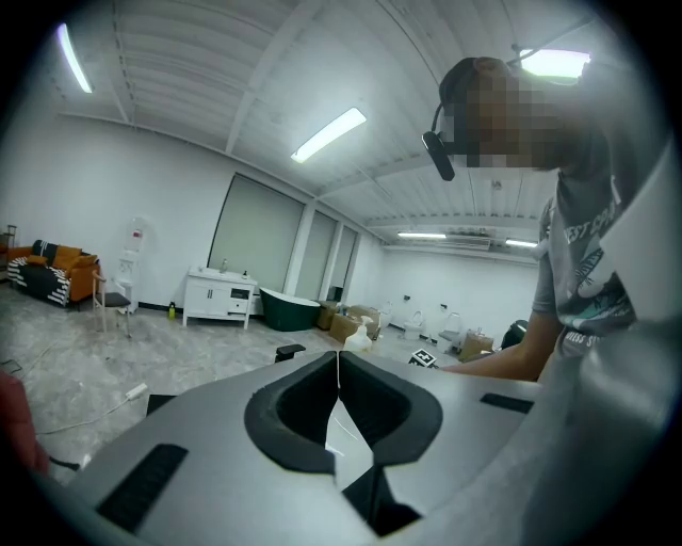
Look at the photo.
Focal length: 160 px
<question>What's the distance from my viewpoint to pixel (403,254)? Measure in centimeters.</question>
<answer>Around 471.4 cm</answer>
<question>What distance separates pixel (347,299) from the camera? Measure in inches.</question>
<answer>Around 174.6 in</answer>
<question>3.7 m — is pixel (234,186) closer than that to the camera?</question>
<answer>Yes</answer>
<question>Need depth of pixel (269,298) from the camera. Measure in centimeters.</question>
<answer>Around 248.1 cm</answer>
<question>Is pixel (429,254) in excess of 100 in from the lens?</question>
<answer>Yes</answer>
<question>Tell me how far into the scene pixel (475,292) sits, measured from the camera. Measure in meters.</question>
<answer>Around 3.231 m</answer>
